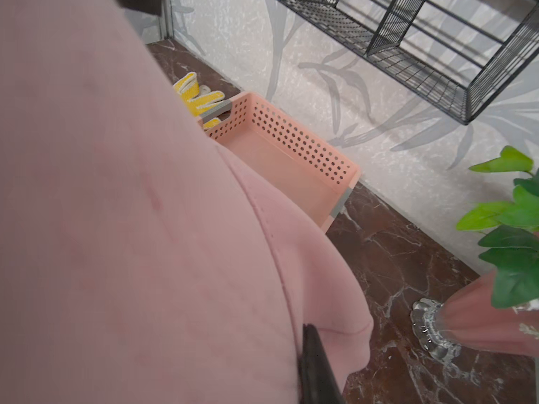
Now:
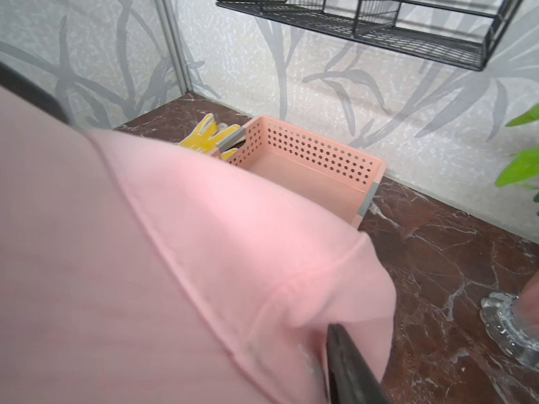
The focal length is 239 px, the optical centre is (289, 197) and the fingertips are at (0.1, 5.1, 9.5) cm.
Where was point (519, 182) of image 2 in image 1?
[473, 229]
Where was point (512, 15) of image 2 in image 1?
[502, 86]
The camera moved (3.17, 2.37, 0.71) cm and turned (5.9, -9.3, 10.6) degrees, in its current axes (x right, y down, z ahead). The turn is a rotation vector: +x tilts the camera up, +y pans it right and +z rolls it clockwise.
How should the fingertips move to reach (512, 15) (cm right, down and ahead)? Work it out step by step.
Same point in image 1: (502, 86)
Lens distortion: small, but non-square pixels can throw off triangulation
Depth ~ 18.2 cm
Right of the camera ~ 17.0 cm
Down from the camera ~ -13.0 cm
From the fingertips = (right, down, depth) - fingertips = (17.0, -13.0, 18.2) - (0.1, 5.1, 9.5) = (16.9, -18.1, 8.7) cm
Would closing now pinch that exact spot? no
